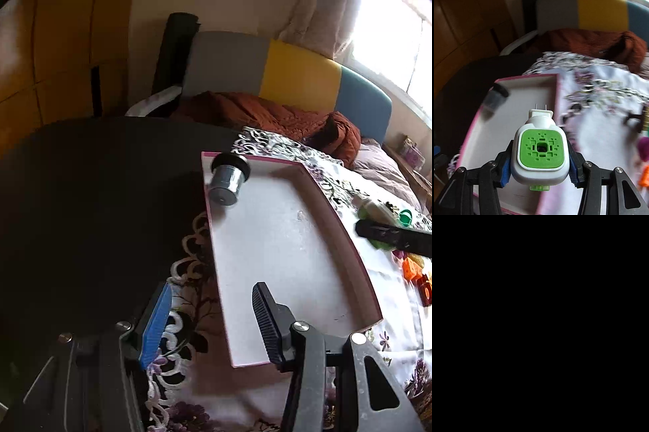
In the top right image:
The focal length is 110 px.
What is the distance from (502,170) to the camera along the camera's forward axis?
0.212 ft

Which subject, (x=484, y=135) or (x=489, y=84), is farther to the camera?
(x=489, y=84)

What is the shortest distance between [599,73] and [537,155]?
306 mm

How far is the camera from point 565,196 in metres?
0.128

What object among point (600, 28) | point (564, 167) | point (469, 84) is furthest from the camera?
point (600, 28)

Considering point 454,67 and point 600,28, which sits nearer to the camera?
point 600,28

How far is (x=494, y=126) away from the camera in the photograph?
0.237 m

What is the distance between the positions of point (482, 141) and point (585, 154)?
0.220 meters

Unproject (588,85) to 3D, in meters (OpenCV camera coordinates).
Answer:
(0.120, -0.058, 0.262)

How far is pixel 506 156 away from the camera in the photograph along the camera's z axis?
7.9 centimetres

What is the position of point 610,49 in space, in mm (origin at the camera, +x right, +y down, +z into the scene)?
(355, -303, 423)

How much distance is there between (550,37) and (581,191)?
0.773 m

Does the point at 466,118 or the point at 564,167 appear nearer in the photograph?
the point at 564,167

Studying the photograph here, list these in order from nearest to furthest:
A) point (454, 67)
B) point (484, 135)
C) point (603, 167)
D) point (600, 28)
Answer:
point (603, 167), point (484, 135), point (600, 28), point (454, 67)

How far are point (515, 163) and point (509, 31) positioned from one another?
4.822 ft

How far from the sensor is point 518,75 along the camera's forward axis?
1.146 feet

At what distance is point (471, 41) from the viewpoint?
73.6 cm

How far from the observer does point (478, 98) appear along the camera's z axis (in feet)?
1.077

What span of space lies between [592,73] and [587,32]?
49.2 centimetres

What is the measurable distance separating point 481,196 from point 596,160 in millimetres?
178

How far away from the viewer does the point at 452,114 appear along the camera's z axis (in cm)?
31.9

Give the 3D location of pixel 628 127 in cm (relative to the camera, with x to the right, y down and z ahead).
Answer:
(18.6, 4.0, 17.6)

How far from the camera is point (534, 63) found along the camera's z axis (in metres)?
0.374
